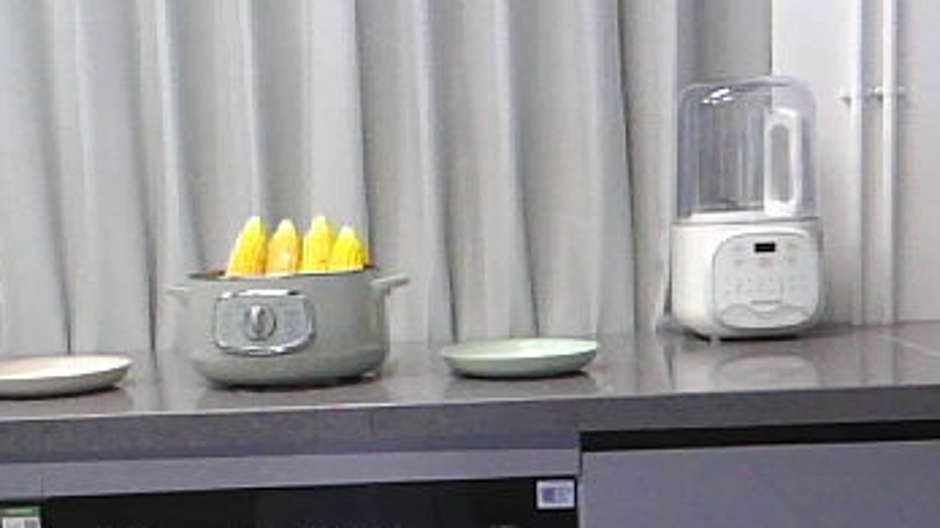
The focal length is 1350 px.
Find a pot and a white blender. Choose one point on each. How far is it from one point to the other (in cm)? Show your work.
Pot: at (261, 331), depth ≈ 155.0 cm
White blender: at (749, 250), depth ≈ 177.3 cm
Offset across the image ≈ 61.3 cm
Depth offset = 177.3 - 155.0 = 22.3 cm
Total distance = √(offset across the image² + depth offset²) = √(61.3² + 22.3²) = 65.2 cm
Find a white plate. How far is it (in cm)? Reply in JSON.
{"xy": [33, 377], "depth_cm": 159.1}
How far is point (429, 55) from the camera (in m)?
1.997
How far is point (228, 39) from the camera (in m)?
2.022
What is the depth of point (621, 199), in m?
2.056
